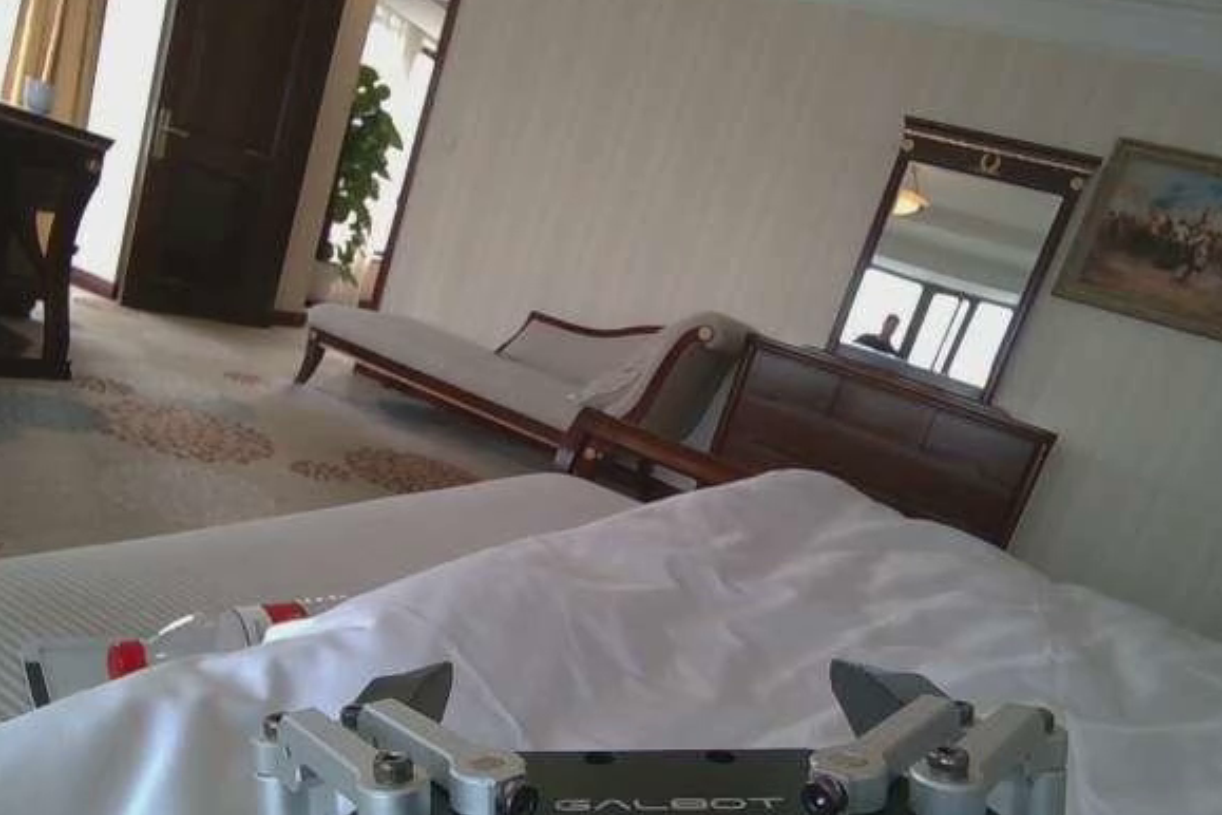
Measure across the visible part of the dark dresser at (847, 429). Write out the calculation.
Real span: about 111.8 cm
Edges: (734, 391), (1030, 490)
Span in pixels = sqrt((1030 - 734)^2 + (490 - 391)^2) = 312 px
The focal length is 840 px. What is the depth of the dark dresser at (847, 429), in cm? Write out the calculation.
Distance = focal length * real span / span in pixels = 840 * 111.8 / 312 = 301.0 cm
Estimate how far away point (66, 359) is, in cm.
273.0
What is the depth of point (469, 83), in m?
4.14
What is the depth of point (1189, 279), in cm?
304.6
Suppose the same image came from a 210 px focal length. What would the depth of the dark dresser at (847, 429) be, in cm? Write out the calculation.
Distance = focal length * real span / span in pixels = 210 * 111.8 / 312 = 75.2 cm
